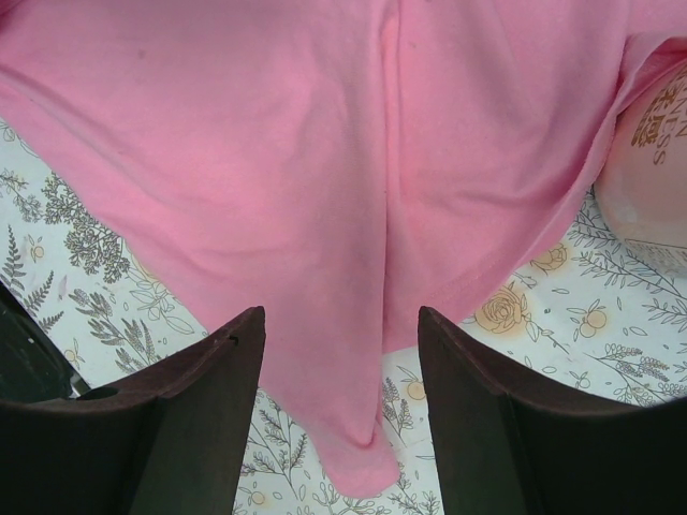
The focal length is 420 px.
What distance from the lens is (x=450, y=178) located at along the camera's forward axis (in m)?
0.227

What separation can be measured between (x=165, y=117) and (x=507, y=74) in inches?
7.62

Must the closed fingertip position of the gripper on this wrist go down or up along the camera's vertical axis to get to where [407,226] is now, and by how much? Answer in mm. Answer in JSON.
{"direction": "up", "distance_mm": 38}

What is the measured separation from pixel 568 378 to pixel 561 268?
6.2cm

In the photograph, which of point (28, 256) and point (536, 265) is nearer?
point (536, 265)

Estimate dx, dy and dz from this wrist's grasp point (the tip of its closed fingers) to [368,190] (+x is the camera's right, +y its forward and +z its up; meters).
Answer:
(0.014, 0.072, 0.057)

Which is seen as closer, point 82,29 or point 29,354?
point 82,29

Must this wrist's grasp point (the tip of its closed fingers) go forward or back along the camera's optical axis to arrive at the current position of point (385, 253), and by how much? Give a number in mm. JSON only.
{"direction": "forward", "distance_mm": 77}

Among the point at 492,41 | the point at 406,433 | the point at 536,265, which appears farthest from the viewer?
the point at 406,433

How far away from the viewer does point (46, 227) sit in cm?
27.6

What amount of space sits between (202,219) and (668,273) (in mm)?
257

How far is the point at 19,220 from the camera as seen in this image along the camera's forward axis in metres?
0.279

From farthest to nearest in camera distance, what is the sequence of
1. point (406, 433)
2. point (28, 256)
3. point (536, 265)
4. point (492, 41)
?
point (28, 256), point (406, 433), point (536, 265), point (492, 41)

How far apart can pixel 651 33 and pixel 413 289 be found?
0.160 meters

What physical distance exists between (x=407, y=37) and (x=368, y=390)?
19.1cm

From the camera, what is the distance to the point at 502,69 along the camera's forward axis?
210 mm

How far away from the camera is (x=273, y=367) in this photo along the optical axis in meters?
0.253

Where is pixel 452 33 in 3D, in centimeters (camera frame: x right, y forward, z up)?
(5.6, 21.6, 11.8)

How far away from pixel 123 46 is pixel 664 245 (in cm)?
30.3

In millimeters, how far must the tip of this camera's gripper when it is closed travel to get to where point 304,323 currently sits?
98

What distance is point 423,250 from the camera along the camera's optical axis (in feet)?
0.765

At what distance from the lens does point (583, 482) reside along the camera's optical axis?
0.052m

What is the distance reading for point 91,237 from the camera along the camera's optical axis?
0.271 m

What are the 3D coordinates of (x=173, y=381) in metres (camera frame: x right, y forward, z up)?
(-0.034, 0.082, -0.023)

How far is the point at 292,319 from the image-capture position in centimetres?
24.6

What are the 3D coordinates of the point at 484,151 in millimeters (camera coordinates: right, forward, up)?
(75, 223, 59)

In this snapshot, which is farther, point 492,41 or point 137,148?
point 137,148
